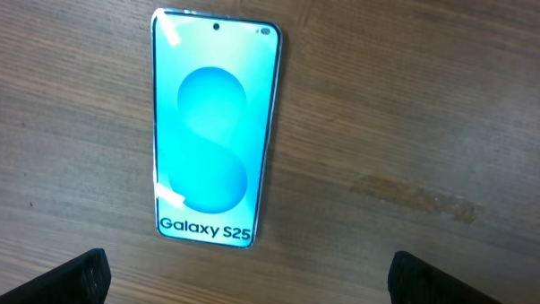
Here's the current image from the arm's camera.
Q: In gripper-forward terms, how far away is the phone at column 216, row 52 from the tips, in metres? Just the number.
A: 0.099
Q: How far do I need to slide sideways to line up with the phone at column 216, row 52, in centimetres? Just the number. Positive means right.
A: -2.0
